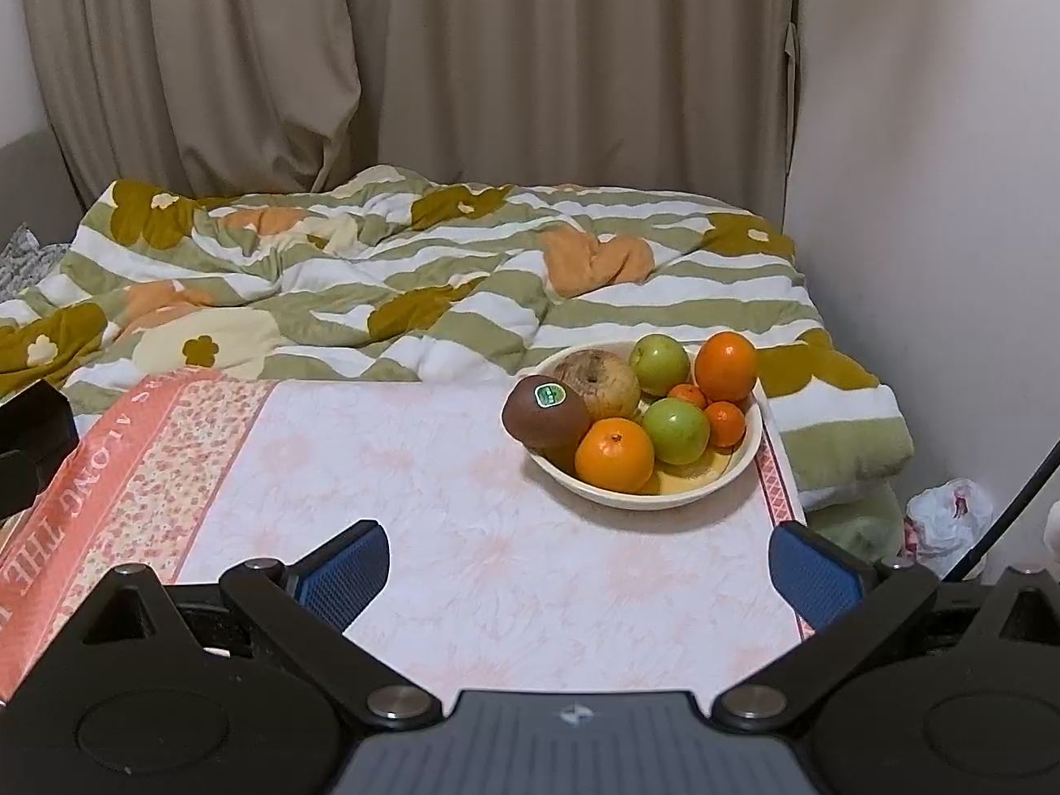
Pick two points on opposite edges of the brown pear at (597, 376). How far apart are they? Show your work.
Real span ≈ 7.1 cm
Endpoints: (573, 352), (634, 415)
Span in the image = sqrt((634 - 573)^2 + (415 - 352)^2) = 88 px
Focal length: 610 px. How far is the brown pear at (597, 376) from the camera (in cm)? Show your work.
Depth = focal length * real span / span in the image = 610 * 7.1 / 88 = 49.2 cm
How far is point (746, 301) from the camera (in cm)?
101.9
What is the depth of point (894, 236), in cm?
98.2
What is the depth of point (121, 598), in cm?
6.9
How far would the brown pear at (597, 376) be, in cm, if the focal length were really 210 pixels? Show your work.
Depth = focal length * real span / span in the image = 210 * 7.1 / 88 = 16.9 cm
